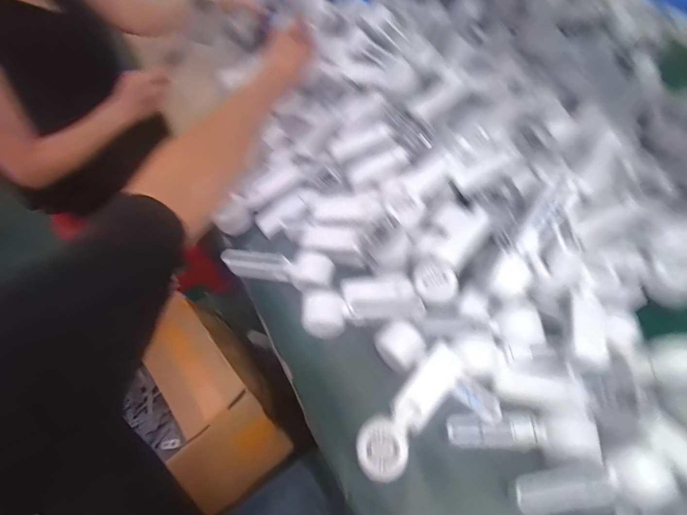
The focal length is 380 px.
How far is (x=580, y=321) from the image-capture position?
0.468 metres

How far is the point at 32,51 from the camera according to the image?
809 mm

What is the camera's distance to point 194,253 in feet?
3.461

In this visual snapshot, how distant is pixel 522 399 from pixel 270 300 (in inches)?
14.49

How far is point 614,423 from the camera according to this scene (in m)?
0.414

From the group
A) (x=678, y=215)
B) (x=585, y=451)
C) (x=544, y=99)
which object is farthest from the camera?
(x=544, y=99)

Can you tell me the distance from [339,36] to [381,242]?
0.433 metres

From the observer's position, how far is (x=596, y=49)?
0.723 meters

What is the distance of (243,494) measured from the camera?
0.670 m

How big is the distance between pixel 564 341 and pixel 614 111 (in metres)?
0.390

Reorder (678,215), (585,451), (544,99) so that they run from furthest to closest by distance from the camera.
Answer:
(544,99)
(678,215)
(585,451)

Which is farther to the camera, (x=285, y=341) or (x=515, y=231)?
(x=285, y=341)

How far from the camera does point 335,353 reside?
0.601m

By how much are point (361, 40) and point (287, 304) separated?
0.508m

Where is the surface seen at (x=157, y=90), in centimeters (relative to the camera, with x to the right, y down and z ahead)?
(-34.2, -30.6, 69.2)

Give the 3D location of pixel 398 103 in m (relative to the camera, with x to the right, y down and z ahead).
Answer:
(0.090, -0.251, 0.614)

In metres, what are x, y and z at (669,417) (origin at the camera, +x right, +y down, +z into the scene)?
(0.396, 0.194, 0.457)

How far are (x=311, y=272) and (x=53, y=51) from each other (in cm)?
76.9

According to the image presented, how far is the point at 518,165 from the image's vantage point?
0.582 metres

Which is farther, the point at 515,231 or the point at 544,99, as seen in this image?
the point at 544,99

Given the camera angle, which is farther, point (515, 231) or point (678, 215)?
point (678, 215)

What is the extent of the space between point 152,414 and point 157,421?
2.2cm

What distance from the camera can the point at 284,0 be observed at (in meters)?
0.729
